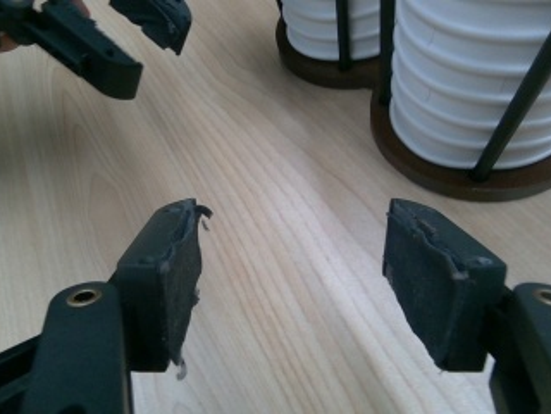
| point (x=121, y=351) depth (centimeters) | 5 |
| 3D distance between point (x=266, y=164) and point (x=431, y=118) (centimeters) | 9 |
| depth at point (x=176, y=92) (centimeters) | 27 |
